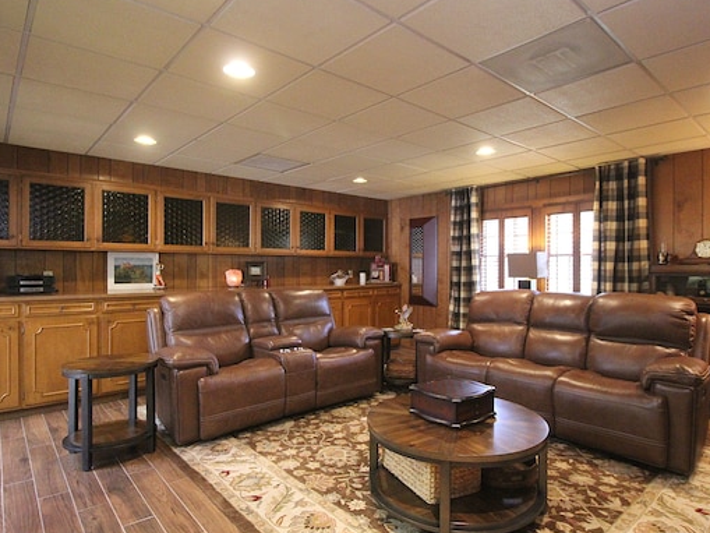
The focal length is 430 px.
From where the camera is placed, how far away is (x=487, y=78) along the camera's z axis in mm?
2603

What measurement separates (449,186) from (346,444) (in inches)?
160

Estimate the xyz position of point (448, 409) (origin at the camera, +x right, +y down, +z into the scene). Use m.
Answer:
(0.51, 0.78, 2.27)

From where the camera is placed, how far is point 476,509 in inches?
81.5

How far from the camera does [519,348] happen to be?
3.88 meters

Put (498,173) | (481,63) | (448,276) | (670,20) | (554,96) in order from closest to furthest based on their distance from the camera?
(670,20) < (481,63) < (554,96) < (498,173) < (448,276)

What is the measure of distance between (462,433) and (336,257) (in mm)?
4808

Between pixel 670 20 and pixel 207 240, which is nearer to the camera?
pixel 670 20

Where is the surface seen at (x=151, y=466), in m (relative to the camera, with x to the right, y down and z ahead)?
(-1.34, 1.33, 2.88)

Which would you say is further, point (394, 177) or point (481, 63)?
point (394, 177)

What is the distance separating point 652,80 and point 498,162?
2.12 m

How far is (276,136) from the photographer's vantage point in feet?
12.6

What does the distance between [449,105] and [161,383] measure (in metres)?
3.03

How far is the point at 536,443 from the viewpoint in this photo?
205 centimetres

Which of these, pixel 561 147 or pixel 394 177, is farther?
pixel 394 177

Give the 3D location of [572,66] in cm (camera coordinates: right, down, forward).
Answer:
(126, -115, 242)

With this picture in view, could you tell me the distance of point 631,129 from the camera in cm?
346

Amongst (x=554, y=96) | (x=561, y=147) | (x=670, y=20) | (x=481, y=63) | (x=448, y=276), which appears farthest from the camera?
(x=448, y=276)

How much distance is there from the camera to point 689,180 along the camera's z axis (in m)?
4.13

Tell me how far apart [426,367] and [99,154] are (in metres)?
3.92

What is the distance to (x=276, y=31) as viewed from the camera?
214cm

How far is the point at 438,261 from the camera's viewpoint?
654cm

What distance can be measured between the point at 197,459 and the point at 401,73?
9.33 ft
